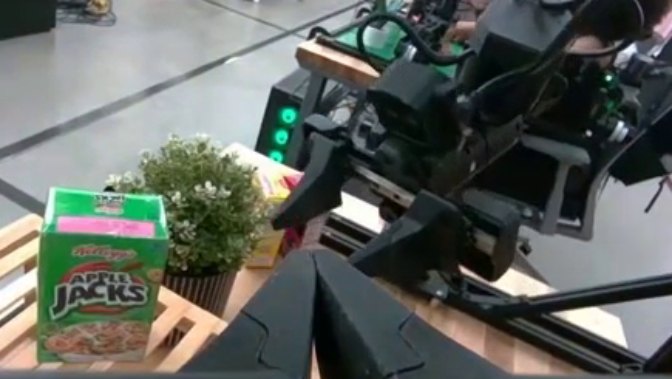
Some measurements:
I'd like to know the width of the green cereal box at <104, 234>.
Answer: 6.9 centimetres
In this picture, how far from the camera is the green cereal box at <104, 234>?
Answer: 28.4 centimetres
